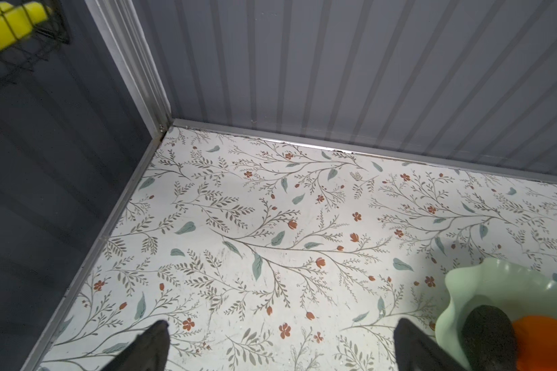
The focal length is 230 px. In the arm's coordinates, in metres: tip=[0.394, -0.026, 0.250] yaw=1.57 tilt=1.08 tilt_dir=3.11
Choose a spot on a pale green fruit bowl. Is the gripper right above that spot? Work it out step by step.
Pale green fruit bowl: at (502, 284)
Spot straight below the gripper: (269, 359)
Gap right in the picture: about 0.321 m
Gap up in the picture: about 0.077 m
Picture right, in the arm's axes = (cos(yaw), sin(yaw)) = (cos(1.57), sin(1.57)) = (0.001, 1.000)
Picture up, in the arm's axes = (-sin(yaw), cos(yaw)) = (-1.000, 0.001)
Move = gap right * picture right + gap up * picture up = 0.321 * (0.001, 1.000) + 0.077 * (-1.000, 0.001) = (-0.077, 0.321) m
Target = tip + move = (0.394, -0.026) + (-0.077, 0.321) = (0.317, 0.295) m
Distance to move = sqrt((-0.077)^2 + 0.321^2) = 0.330 m
Lined up (within 0.02 m)? 0.330 >= 0.02, so no
